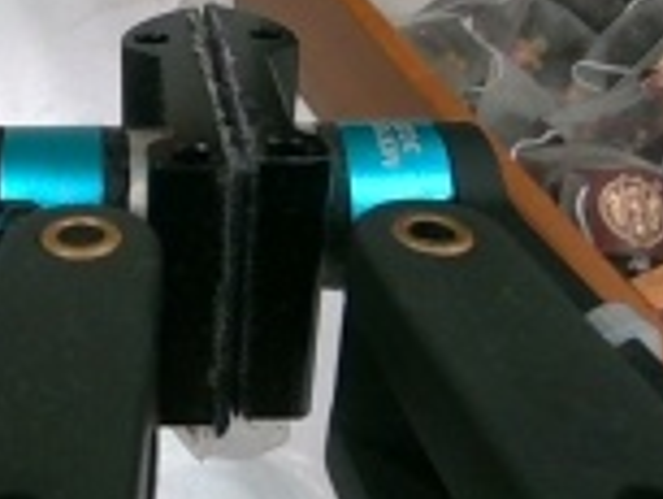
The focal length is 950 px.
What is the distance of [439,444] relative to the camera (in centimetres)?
6.9

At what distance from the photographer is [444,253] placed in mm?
79

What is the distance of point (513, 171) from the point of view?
20.8cm

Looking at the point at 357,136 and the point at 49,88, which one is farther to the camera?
the point at 49,88

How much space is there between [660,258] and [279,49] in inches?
4.87

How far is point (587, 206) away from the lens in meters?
0.212

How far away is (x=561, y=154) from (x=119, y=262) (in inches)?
6.31

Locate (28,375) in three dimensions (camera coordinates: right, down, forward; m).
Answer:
(-0.020, 0.008, 0.061)

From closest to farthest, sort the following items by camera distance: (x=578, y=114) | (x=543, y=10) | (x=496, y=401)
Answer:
(x=496, y=401), (x=578, y=114), (x=543, y=10)

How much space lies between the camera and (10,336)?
0.210 feet

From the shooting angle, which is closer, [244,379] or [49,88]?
[244,379]

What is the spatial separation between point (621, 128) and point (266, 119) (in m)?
0.144

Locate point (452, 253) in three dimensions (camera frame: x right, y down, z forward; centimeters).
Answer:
(0.9, 0.0, 7.9)

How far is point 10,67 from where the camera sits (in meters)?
0.286

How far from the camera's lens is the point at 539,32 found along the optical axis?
0.851 feet

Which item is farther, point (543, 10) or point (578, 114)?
point (543, 10)

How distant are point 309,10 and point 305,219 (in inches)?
6.68

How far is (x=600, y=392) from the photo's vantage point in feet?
0.219

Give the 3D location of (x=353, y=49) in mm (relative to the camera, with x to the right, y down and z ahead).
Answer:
(5, -50, 237)

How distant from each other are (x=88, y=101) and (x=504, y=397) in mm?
235

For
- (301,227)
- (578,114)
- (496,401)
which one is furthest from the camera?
(578,114)

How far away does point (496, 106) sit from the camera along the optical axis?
23.0 cm
